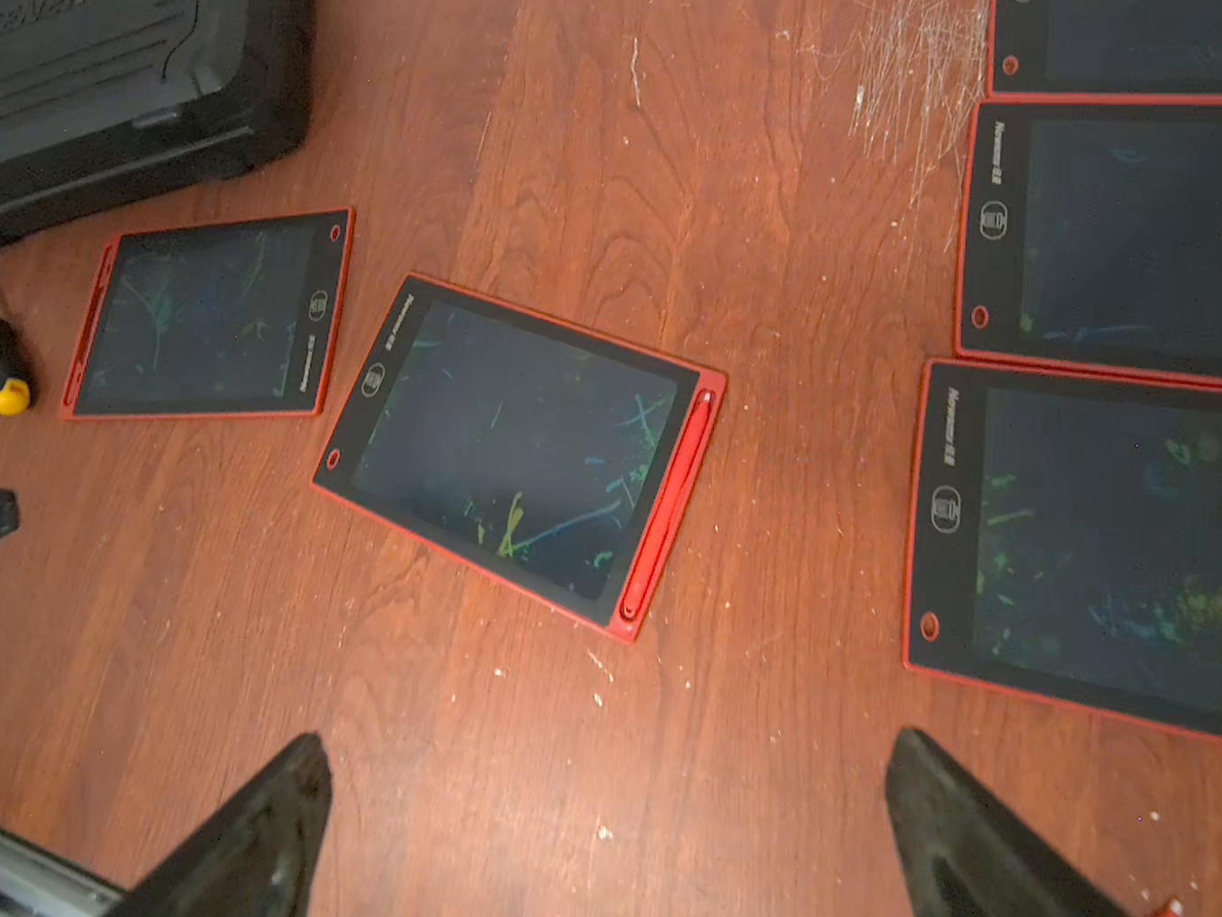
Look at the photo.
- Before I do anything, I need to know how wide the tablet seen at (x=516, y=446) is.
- Approximately 13.9 cm.
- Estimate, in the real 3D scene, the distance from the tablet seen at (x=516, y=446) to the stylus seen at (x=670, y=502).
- Approximately 9.4 cm.
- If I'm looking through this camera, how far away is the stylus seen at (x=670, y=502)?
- Approximately 32.0 cm.
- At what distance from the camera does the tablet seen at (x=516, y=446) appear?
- Approximately 34.6 cm.
